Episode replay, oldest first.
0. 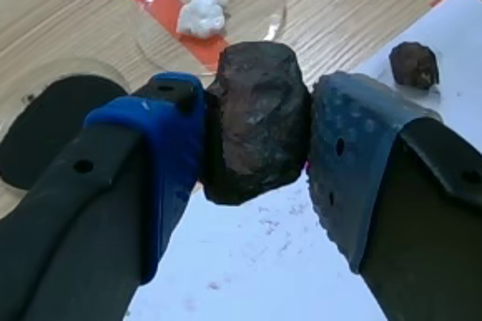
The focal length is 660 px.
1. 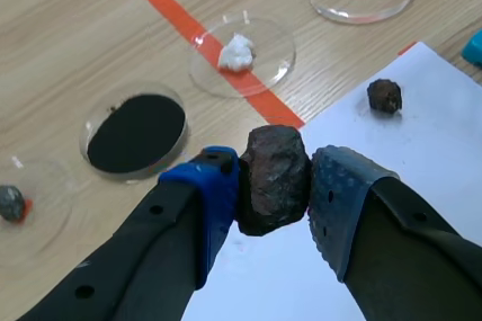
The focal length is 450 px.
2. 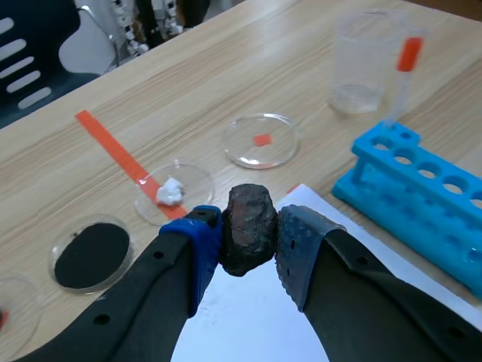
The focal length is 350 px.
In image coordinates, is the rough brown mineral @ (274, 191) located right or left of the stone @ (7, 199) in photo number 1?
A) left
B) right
B
